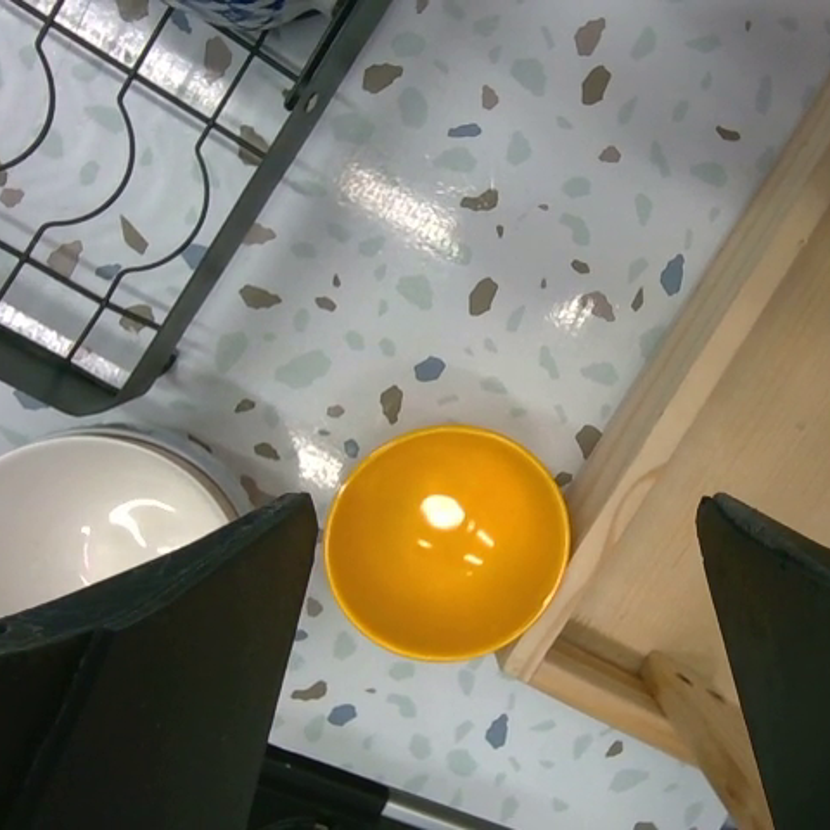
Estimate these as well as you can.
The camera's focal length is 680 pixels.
Question: width check, the yellow bowl at <448, 526> vs 7.2 cm: is it wider
Reply YES or NO.
Answer: YES

Question: What is the distance between the camera and the yellow bowl at <448, 526>? Reply in plain English.
Answer: The yellow bowl at <448, 526> lies at roughly 34 cm from the camera.

Question: Could you estimate how far the white bowl at <68, 510> is from the camera? Reply in plain English.
Answer: The white bowl at <68, 510> is at a depth of 29 cm.

